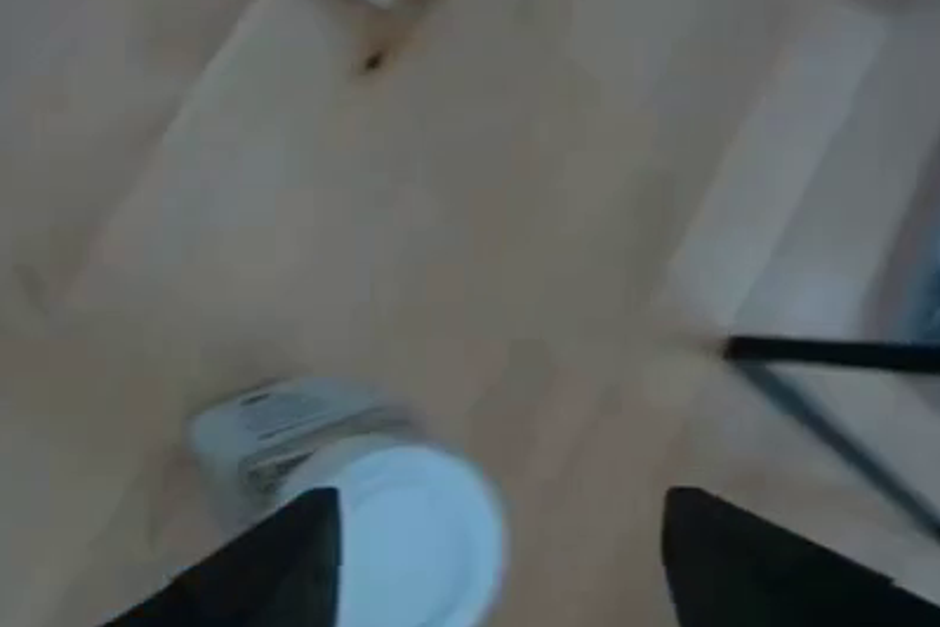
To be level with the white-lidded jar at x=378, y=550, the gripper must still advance 2.1 centimeters.
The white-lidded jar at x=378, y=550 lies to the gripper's left.
